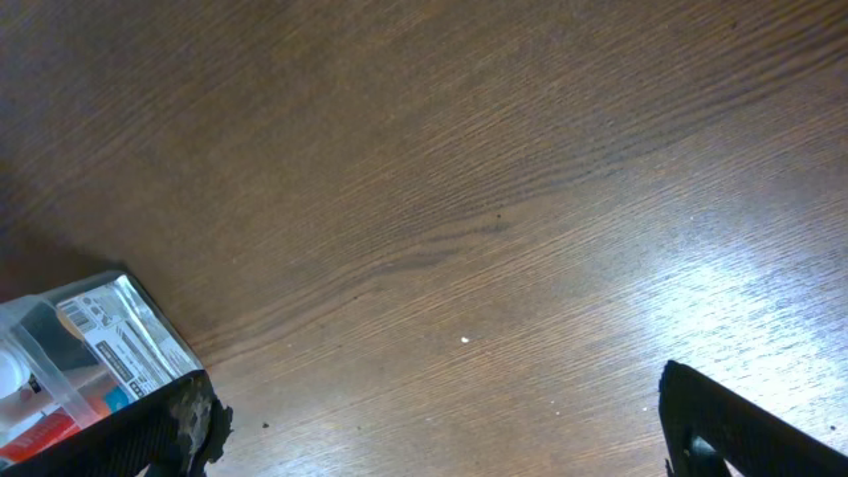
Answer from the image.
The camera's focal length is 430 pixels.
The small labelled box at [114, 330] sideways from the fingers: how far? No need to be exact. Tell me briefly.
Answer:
Probably 8 inches to the left.
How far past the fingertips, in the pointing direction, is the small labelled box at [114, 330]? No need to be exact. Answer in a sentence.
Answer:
I'd say 6 inches.
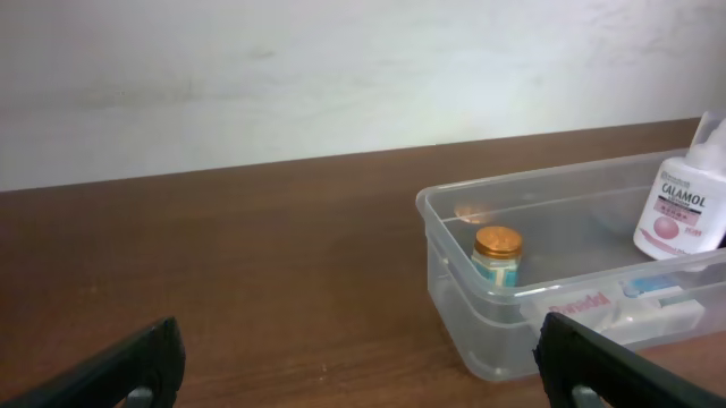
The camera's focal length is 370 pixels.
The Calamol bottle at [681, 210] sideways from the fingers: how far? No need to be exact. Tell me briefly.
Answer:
Probably 11 inches to the right.
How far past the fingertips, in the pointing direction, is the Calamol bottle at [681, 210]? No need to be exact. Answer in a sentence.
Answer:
I'd say 9 inches.
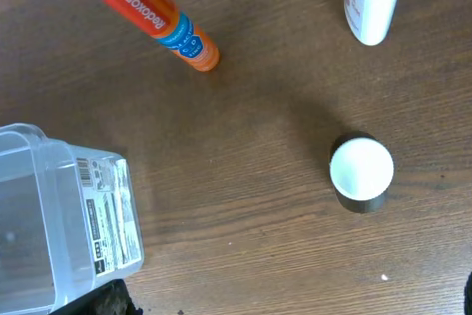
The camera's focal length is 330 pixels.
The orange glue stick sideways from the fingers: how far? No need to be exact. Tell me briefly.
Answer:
Probably 3 inches to the left.
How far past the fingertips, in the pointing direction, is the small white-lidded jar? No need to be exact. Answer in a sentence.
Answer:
I'd say 3 inches.
